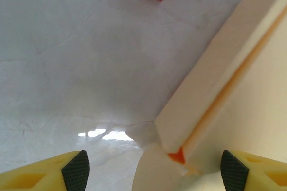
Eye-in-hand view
Self-check: in my camera frame, up or down to aim at the box at <243, 83>?
Shift up.

